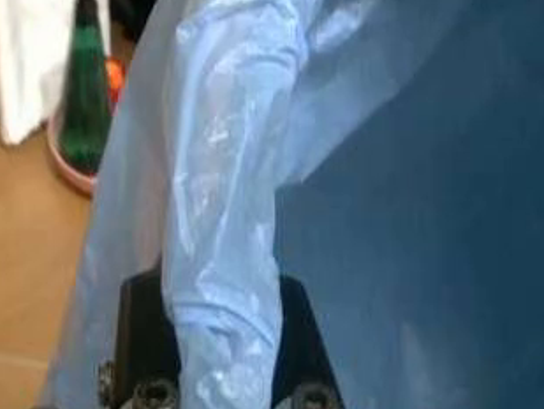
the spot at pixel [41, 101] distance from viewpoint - 77.0 cm
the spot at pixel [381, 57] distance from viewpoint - 18.3 cm
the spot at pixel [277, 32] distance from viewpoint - 10.9 cm
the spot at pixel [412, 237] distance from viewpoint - 23.9 cm
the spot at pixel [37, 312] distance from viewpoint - 60.0 cm
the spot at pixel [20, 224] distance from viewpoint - 67.7 cm
